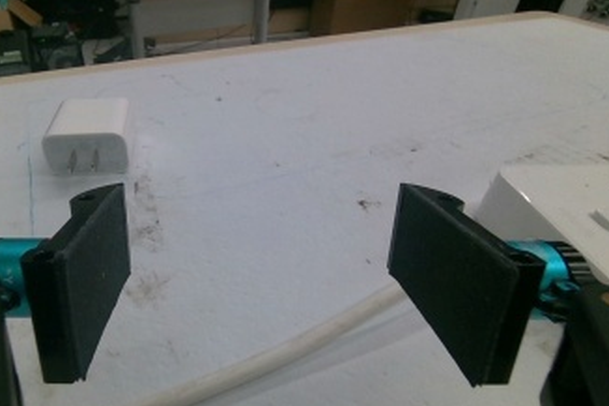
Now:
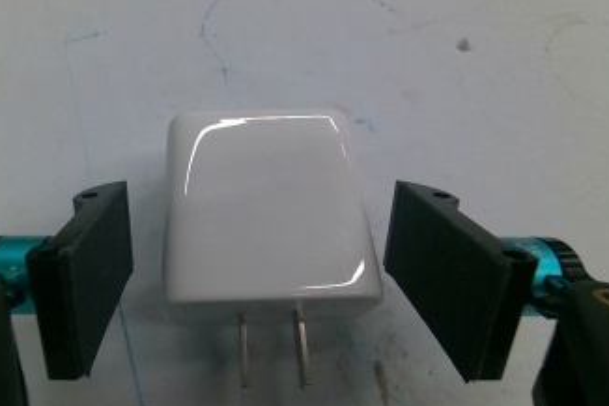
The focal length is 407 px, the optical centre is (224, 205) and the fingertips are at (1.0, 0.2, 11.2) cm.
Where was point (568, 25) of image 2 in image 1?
[270, 92]
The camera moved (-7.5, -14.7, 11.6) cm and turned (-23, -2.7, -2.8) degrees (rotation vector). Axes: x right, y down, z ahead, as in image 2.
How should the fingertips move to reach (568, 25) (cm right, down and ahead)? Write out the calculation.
Match in image 1: (270, 92)
Lens distortion: small
With the camera's turn undone = (270, 92) rotated by (23, 2.7, 2.8) degrees = (314, -117)
Disparity in x = 314 - 568 = -254 px
Pixels from centre = 314 - 224 = 90 px
Depth = (focal length * move right - pixels from centre * move ahead) / disparity = (407 * (-7.5) - 90 * 11.6) / (-254) = (-3052.5 - 1044) / (-254) = -4096.5 / (-254) = 16.1 cm
Right of the camera = (x - centre x) * depth / focal length = (568 - 224) * 16.1 / 407 = 13.6 cm
Down from the camera = (y - centre y) * depth / focal length = (25 - 205) * 16.1 / 407 = -7.1 cm
From the fingertips = (right, down, depth) - fingertips = (13.6, -7.1, 16.1) - (1.0, 0.2, 11.2) = (12.6, -7.3, 4.9) cm
Between the fingers? no
